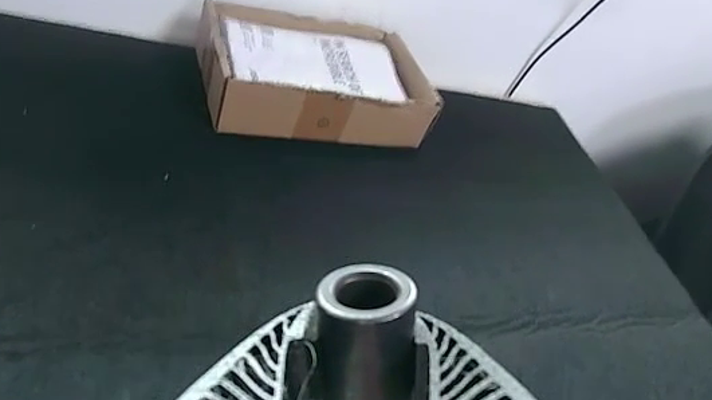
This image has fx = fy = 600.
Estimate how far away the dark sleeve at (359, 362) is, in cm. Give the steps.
Real size ≈ 2.0 cm
Endpoints: (318, 362), (414, 362)
Apparent size = 414 - 318 = 96 px
Distance from the camera = focal length × real size / apparent size = 600 × 2.0 / 96 = 12.5 cm
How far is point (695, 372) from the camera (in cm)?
49.3
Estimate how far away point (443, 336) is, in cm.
12.7
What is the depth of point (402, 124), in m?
0.527
